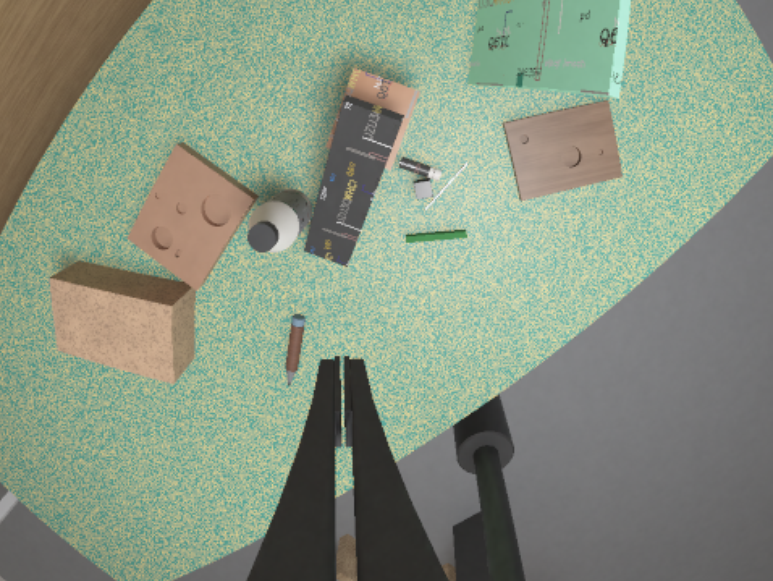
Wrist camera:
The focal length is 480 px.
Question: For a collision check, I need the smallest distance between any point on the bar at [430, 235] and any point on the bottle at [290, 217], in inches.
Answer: 4.7

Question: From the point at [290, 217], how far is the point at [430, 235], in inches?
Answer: 7.1

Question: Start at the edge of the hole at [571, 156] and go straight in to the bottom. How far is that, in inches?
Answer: 0.3

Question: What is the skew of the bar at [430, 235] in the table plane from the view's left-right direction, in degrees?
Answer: 6

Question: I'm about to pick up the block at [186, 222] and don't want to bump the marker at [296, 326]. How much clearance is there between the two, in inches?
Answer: 4.9

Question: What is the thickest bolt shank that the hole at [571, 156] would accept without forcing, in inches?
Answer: 1.1

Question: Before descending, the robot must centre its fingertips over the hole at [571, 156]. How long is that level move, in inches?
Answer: 8.8

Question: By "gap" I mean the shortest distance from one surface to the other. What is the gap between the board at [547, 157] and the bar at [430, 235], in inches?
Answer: 3.1

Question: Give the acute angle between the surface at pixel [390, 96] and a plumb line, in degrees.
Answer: 90

